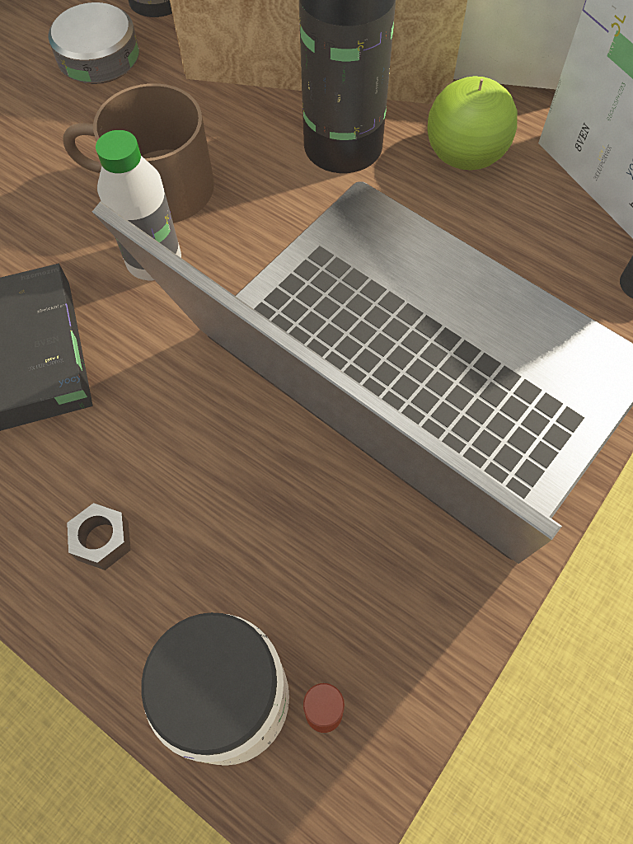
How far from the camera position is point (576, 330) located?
59.8cm

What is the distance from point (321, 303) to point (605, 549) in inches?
32.76

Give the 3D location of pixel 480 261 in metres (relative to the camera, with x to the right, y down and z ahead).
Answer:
(0.140, -0.137, 0.630)

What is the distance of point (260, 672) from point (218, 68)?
0.595 meters

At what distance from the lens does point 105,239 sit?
66.1 centimetres

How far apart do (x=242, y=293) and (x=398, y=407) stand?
166mm

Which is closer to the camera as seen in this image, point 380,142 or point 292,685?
point 292,685

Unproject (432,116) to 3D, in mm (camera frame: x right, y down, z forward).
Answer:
(103, -272, 655)

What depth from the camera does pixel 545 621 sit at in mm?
1170

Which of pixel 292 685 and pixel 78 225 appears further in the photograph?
pixel 78 225

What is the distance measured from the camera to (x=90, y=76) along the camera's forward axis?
2.419 feet

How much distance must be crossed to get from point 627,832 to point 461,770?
24.1 centimetres

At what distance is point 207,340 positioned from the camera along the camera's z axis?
2.007ft

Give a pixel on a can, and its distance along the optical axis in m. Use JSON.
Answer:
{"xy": [94, 43], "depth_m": 0.725}

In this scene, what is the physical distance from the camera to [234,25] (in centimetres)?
68.9

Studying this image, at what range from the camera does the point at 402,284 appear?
62.0 cm

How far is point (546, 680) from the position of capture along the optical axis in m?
1.130

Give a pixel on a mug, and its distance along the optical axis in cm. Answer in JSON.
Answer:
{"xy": [157, 135], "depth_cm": 68.7}

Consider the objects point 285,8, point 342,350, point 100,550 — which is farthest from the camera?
point 285,8
